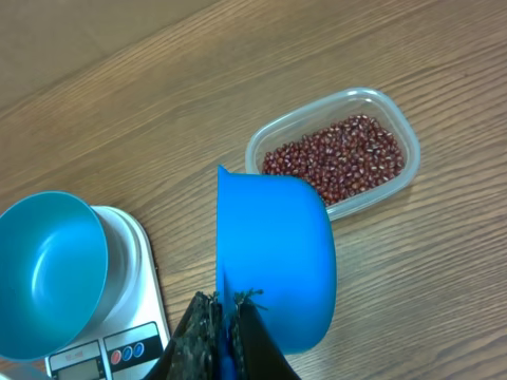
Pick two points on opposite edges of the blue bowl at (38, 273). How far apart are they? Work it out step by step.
Real span ≈ 16.8 cm
Opposite edges: (5, 358), (70, 194)
Span in pixels = √((70 − 5)² + (358 − 194)²) = 176 px
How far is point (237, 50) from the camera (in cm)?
49.6
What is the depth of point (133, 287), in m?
0.388
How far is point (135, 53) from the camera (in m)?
0.545
